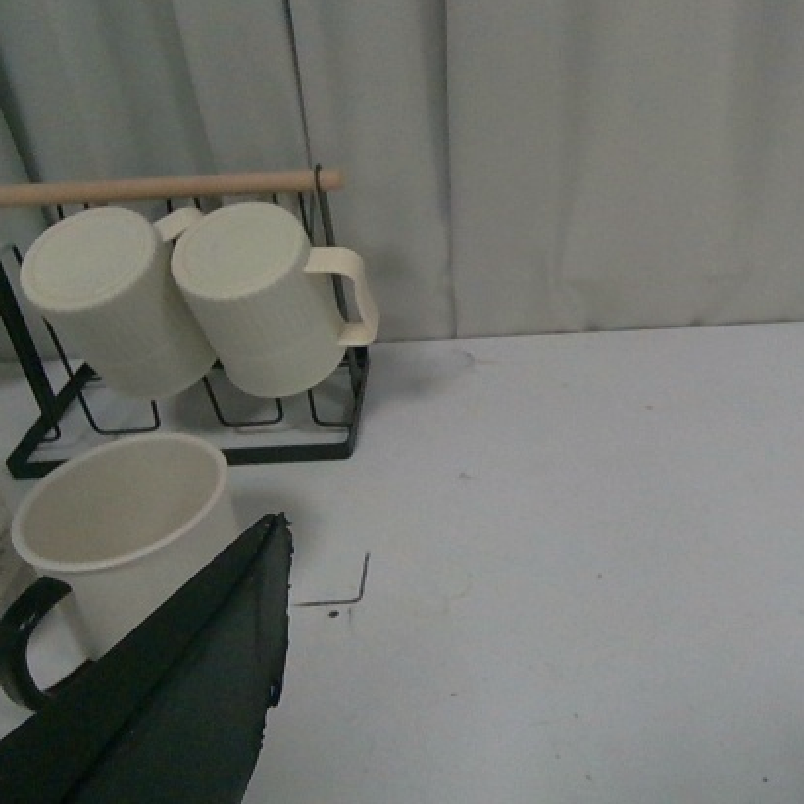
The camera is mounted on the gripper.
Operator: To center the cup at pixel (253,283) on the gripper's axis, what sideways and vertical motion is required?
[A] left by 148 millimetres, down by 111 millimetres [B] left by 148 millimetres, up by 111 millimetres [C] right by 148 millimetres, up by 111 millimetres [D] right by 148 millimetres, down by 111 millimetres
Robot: A
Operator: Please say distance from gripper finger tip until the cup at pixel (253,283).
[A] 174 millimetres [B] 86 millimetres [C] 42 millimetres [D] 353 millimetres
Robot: D
